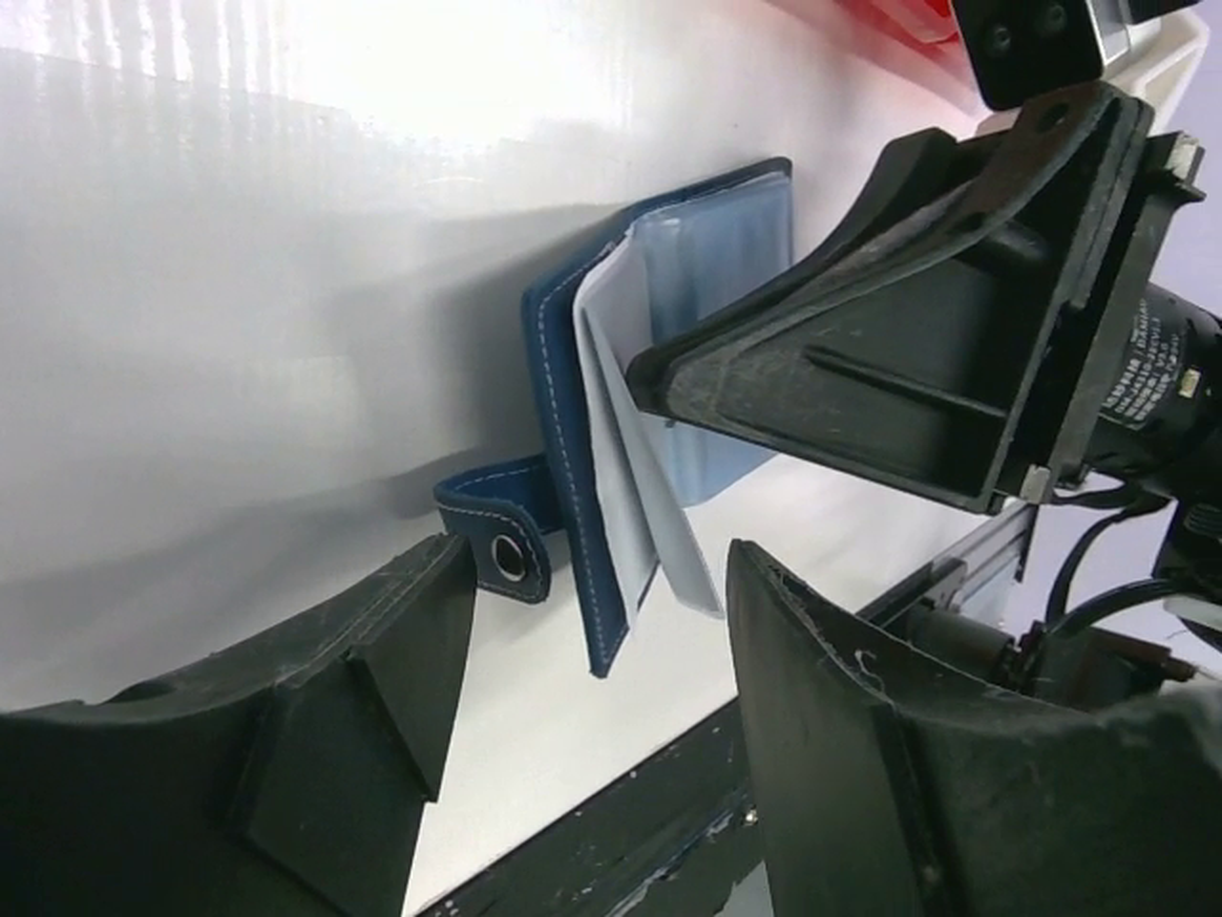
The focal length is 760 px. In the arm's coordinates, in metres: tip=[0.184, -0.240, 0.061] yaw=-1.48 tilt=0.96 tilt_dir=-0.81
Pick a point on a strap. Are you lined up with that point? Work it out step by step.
Strap: pixel (503, 505)
Going straight down, the gripper lands at: (511, 508)
Error right in the image ≈ -0.002 m
Error up in the image ≈ 0.001 m
Image right, in the arm's axes = (cos(yaw), sin(yaw)) = (cos(-1.48), sin(-1.48)) = (0.091, -0.996)
Image up, in the arm's axes = (-sin(yaw), cos(yaw)) = (0.996, 0.091)
Move = error right × image right + error up × image up = -0.002 × (0.091, -0.996) + 0.001 × (0.996, 0.091) = (0.001, 0.002) m
New position = tip + move = (0.184, -0.240) + (0.001, 0.002) = (0.185, -0.238) m
Distance to move = √(0.001² + 0.002²) = 0.002 m
Lined up (within 0.02 m)? 0.002 < 0.02, so yes
